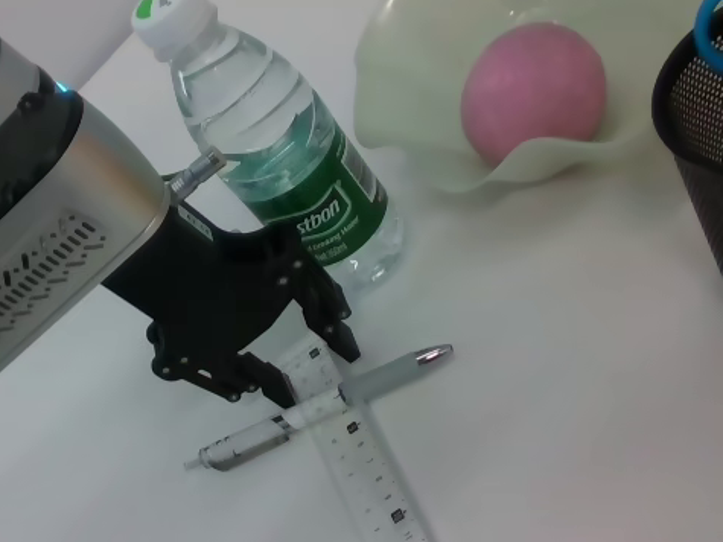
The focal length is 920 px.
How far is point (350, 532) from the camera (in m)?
0.397
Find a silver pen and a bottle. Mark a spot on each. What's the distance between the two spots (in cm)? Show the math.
Silver pen: at (224, 454), depth: about 45.7 cm
Bottle: at (247, 104), depth: about 40.7 cm
Gap across the image: about 16.2 cm
Depth gap = 45.7 - 40.7 = 5.0 cm
Straight-line distance = sqrt(gap across the image^2 + depth gap^2) = sqrt(16.2^2 + 5.0^2) = 17.0 cm
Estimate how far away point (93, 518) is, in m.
0.499
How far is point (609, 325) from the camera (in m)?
0.382
